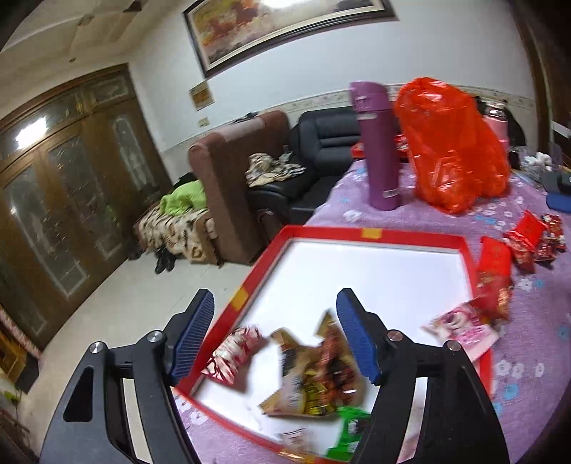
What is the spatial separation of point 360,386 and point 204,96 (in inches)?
103.52

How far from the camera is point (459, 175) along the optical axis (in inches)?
10.16

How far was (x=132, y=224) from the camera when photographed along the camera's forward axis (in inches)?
101.46

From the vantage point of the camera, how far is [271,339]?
206 mm

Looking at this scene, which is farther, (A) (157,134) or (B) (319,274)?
(A) (157,134)

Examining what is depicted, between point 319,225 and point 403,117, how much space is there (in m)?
0.273

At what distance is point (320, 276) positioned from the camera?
263 mm

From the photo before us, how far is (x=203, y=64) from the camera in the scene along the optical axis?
5.695 ft

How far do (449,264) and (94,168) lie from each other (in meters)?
3.187

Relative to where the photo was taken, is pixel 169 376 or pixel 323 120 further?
pixel 323 120

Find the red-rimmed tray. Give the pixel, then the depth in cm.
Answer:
[371, 234], 27.0 cm

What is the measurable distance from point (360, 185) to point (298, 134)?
4.344ft

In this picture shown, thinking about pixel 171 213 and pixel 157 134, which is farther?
pixel 157 134

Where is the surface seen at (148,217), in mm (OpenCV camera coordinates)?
(-1343, -171, 2077)

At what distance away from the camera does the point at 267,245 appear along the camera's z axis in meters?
1.604

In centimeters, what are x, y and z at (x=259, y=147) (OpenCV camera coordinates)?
(-10.7, -59.5, 144.4)

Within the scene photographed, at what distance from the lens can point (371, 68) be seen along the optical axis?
3.934 feet

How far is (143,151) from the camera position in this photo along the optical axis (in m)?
2.595
